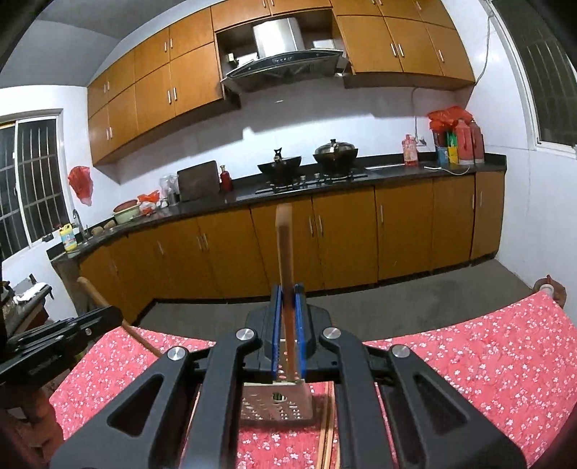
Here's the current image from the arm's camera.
Can you estimate how far the point at (415, 292) is from the point at (241, 169) in centimeters? A rough figure will do. 169
distance from camera to the point at (169, 225) in centimeters? A rough figure will do. 145
the depth at the point at (243, 228) in centimeters? A rough figure will do. 140
